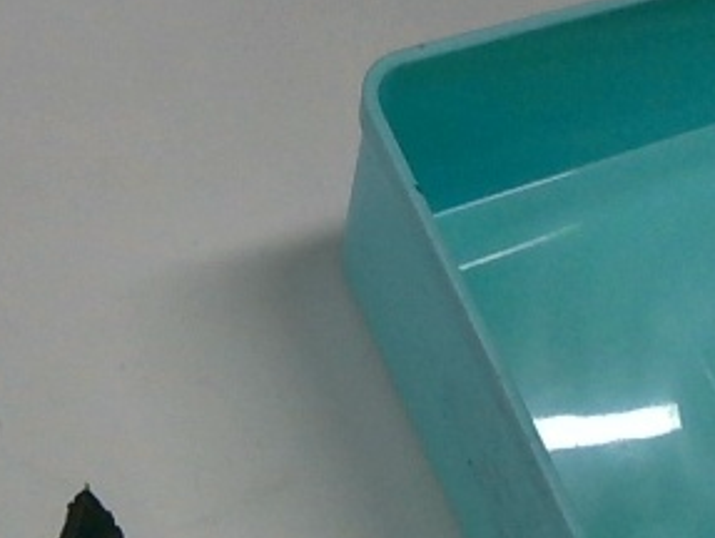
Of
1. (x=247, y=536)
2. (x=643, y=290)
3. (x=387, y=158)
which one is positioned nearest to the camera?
(x=387, y=158)

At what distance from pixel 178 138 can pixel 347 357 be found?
0.095 metres

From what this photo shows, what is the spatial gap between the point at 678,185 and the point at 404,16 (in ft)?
0.404

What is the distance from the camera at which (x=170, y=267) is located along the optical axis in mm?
330

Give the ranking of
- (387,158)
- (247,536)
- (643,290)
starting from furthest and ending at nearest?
(643,290), (247,536), (387,158)

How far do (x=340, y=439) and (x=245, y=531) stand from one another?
0.040m

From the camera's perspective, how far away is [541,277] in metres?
0.349

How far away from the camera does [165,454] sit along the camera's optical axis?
305 mm

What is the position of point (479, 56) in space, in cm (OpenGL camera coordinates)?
(3.3, 5.6, -26.8)

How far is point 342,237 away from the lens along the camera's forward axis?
344 mm

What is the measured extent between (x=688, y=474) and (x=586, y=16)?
0.520 ft

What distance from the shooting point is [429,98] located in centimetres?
27.8

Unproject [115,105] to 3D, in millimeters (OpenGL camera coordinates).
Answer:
(-80, 54, -351)

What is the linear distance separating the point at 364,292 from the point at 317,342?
0.078 feet

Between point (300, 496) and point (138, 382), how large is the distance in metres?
0.060

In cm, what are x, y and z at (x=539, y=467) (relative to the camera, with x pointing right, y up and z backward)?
(4.0, -4.4, -21.8)

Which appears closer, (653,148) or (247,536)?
(247,536)

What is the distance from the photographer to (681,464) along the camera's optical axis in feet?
1.089

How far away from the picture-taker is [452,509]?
0.311m

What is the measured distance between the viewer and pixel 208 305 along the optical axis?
327mm

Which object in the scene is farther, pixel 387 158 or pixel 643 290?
pixel 643 290

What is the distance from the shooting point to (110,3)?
368mm

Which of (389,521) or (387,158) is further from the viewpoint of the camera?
(389,521)
